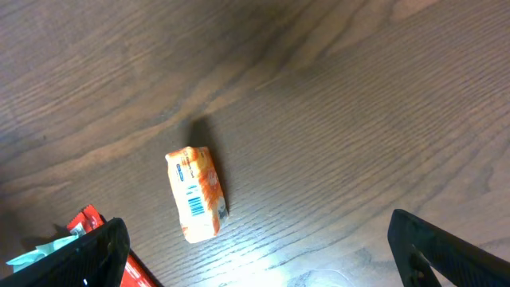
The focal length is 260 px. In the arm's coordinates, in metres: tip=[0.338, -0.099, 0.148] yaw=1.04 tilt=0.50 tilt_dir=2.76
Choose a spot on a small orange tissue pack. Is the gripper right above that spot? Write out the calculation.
Small orange tissue pack: at (197, 191)
Where the gripper would land: (266, 188)
Error right in the image: about -0.053 m
Error up in the image: about 0.003 m
Image right, in the arm's axes = (cos(yaw), sin(yaw)) = (cos(1.04), sin(1.04)) = (0.506, 0.862)
Image up, in the arm's axes = (-sin(yaw), cos(yaw)) = (-0.862, 0.506)
Move = error right * image right + error up * image up = -0.053 * (0.506, 0.862) + 0.003 * (-0.862, 0.506) = (-0.029, -0.044) m
New position = tip + move = (0.338, -0.099) + (-0.029, -0.044) = (0.309, -0.143) m
Length of the move = sqrt((-0.029)^2 + (-0.044)^2) = 0.053 m
Lined up (within 0.02 m)? 0.053 >= 0.02, so no
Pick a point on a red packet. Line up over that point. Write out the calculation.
Red packet: at (88, 220)
Where the gripper would land: (266, 188)
Error right in the image: about -0.185 m
Error up in the image: about -0.037 m
Image right, in the arm's axes = (cos(yaw), sin(yaw)) = (cos(1.04), sin(1.04)) = (0.506, 0.862)
Image up, in the arm's axes = (-sin(yaw), cos(yaw)) = (-0.862, 0.506)
Move = error right * image right + error up * image up = -0.185 * (0.506, 0.862) + (-0.037) * (-0.862, 0.506) = (-0.062, -0.178) m
New position = tip + move = (0.338, -0.099) + (-0.062, -0.178) = (0.276, -0.277) m
Length of the move = sqrt((-0.062)^2 + (-0.178)^2) = 0.188 m
Lined up to begin with (within 0.02 m)? 0.188 >= 0.02, so no
